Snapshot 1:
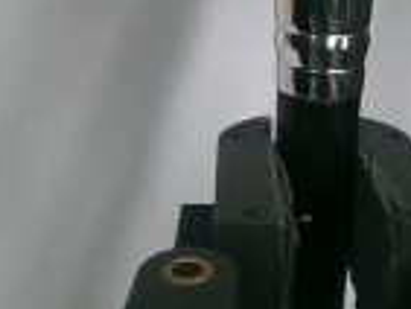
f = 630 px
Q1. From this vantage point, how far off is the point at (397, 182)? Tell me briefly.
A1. Estimated at 87 millimeters.

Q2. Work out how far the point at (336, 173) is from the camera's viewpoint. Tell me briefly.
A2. About 94 millimeters from the camera.

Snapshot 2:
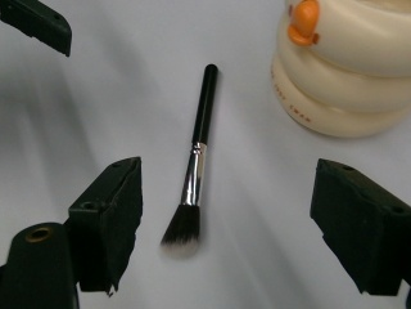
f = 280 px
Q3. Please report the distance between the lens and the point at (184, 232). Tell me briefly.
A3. About 174 millimeters from the camera.

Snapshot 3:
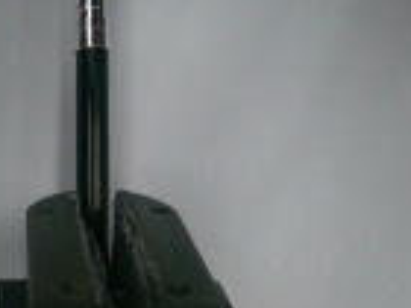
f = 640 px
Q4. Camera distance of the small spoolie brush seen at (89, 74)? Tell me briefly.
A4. Roughly 108 millimeters from the viewpoint.

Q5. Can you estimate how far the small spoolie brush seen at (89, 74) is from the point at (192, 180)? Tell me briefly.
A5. Around 28 millimeters, point to point.

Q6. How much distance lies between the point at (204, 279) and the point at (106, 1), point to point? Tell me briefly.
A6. Roughly 68 millimeters in a straight line.

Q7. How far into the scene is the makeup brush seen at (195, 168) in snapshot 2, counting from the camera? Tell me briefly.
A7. About 200 millimeters from the camera.

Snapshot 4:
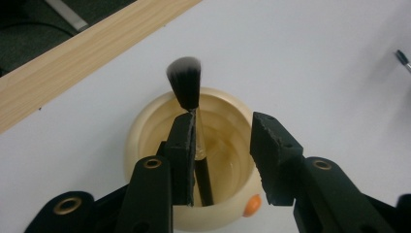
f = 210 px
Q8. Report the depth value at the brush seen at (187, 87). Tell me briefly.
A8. About 139 millimeters.

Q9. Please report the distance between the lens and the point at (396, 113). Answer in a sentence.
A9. It's about 281 millimeters away.

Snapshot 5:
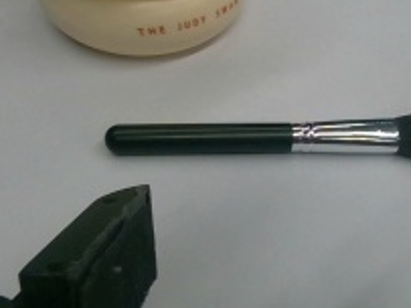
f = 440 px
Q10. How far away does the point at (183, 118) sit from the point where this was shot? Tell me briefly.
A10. Approximately 198 millimeters.

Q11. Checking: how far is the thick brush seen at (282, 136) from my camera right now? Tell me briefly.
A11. 179 millimeters.

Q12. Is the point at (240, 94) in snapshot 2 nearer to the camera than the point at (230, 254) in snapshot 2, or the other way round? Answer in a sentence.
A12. That would be the point at (230, 254) in snapshot 2.

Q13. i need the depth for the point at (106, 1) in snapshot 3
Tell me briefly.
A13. Around 126 millimeters.

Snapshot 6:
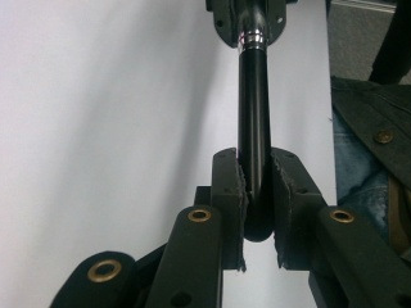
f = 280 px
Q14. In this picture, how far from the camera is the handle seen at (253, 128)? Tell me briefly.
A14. 99 millimeters from the camera.

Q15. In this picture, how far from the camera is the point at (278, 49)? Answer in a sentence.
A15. The point at (278, 49) sits about 238 millimeters away.

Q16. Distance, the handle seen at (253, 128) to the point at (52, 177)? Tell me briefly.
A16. Straight line: 155 millimeters.

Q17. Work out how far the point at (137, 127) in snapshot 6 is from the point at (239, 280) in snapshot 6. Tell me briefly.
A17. Somewhere around 126 millimeters.

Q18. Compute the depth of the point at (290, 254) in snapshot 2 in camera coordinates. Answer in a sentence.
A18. The point at (290, 254) in snapshot 2 sits about 178 millimeters away.

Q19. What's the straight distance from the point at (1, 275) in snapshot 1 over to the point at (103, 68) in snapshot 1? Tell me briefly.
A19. Just about 69 millimeters.

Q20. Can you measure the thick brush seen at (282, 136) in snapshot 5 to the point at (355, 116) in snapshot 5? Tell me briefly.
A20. Approximately 43 millimeters.

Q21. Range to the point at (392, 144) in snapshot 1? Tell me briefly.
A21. Maybe 100 millimeters.

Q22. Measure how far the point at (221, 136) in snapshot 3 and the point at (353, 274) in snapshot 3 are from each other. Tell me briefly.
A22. Best guess: 34 millimeters.

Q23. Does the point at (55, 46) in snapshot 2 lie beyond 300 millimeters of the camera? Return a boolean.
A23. False

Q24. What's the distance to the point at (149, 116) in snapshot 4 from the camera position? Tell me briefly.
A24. Roughly 149 millimeters from the viewpoint.

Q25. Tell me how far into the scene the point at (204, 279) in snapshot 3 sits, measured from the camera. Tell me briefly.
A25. 78 millimeters from the camera.

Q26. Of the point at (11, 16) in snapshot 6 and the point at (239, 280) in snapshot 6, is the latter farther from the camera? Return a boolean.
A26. False

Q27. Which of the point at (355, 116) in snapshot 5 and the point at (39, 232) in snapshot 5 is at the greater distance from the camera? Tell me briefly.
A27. Looks like the point at (355, 116) in snapshot 5.

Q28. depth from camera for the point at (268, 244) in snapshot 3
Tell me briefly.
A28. About 120 millimeters from the camera.

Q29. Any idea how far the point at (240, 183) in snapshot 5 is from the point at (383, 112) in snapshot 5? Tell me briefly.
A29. Around 80 millimeters, point to point.

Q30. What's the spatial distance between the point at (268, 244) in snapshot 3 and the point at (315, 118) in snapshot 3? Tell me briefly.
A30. About 25 millimeters apart.

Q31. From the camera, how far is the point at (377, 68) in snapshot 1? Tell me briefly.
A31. 201 millimeters, roughly.

